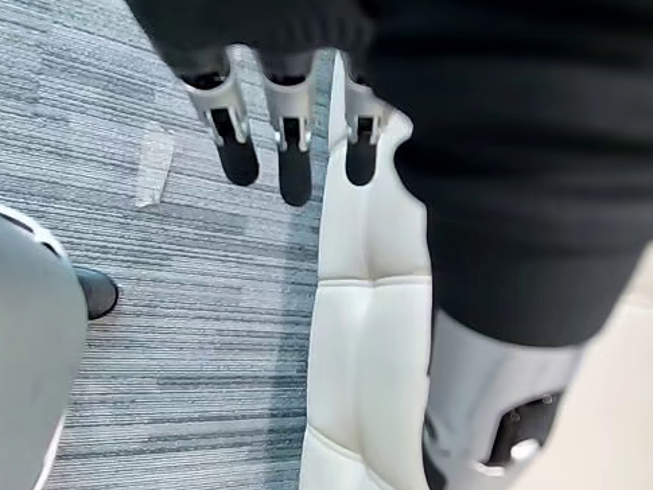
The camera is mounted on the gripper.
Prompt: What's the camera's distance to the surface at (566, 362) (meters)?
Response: Close to 0.06 meters.

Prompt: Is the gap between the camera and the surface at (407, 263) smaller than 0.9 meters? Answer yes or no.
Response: Yes.

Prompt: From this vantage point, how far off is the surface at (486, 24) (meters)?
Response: Around 0.05 meters.

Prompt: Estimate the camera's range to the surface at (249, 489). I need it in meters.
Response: 0.61 meters or so.

